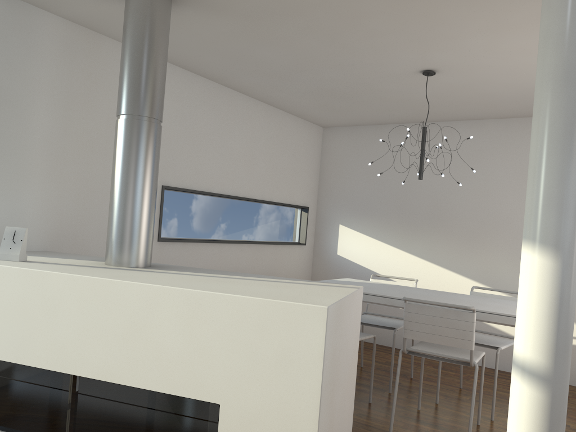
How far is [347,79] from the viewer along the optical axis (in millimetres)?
3629

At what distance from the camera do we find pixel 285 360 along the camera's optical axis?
1683 mm

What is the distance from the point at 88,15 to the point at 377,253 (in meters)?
3.32

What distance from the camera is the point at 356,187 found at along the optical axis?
5.16 meters

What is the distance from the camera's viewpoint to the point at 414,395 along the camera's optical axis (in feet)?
11.4

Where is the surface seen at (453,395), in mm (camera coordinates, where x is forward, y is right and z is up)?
(3522, 1170, -1177)

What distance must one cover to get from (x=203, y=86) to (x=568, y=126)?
3006 millimetres

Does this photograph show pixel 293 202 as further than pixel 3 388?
Yes

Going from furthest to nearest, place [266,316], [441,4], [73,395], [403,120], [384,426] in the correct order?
[403,120] → [384,426] → [441,4] → [73,395] → [266,316]

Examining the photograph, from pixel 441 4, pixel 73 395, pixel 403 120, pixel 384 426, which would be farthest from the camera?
pixel 403 120

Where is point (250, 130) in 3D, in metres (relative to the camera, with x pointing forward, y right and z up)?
(4.39, -0.33, 0.87)

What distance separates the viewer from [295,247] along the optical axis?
5.11 metres

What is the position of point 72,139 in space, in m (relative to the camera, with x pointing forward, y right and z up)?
(2.99, -1.29, 0.54)

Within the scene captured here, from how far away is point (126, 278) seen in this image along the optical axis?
6.39 ft

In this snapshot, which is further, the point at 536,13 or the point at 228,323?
the point at 536,13

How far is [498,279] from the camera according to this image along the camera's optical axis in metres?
4.37

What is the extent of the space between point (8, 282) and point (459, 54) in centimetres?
267

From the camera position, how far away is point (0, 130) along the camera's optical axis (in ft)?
8.69

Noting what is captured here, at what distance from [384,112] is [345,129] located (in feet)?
2.55

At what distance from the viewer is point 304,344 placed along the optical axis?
1665 mm

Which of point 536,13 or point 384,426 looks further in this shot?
point 384,426

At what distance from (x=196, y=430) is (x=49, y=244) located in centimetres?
168

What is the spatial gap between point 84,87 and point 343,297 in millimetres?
2153
